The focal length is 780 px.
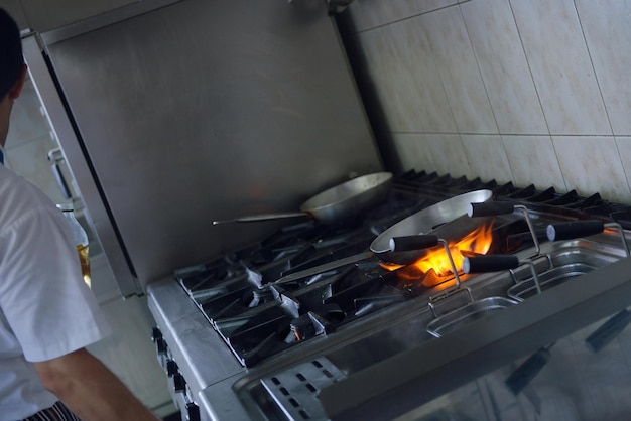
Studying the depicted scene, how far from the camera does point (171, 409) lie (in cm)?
257

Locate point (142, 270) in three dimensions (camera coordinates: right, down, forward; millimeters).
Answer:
(-430, 149, 1933)

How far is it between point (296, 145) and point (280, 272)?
520 millimetres

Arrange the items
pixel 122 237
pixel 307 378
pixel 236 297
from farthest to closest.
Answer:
pixel 122 237, pixel 236 297, pixel 307 378

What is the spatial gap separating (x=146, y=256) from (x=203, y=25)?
59cm

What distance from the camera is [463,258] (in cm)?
110

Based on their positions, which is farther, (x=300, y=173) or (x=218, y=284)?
(x=300, y=173)

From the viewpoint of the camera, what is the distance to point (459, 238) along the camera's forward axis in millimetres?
1229

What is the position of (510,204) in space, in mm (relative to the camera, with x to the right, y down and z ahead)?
(291, -8, 1158)

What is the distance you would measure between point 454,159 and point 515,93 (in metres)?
0.36

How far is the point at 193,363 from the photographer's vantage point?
3.97 ft

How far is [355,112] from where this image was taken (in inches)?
80.6

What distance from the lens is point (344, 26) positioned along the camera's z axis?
211cm

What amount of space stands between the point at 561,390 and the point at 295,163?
1.29 m

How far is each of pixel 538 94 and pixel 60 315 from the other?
0.89 m

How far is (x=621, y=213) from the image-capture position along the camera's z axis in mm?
1188

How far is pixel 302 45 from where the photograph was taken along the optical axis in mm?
2008

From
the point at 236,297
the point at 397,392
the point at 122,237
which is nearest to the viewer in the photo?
the point at 397,392

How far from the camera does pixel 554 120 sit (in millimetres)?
1371

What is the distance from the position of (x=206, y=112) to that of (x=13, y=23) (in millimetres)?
795

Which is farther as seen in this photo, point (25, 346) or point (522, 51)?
point (522, 51)

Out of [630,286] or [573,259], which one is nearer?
[630,286]

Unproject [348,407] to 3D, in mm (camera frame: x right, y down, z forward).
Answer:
(36, 215, 847)
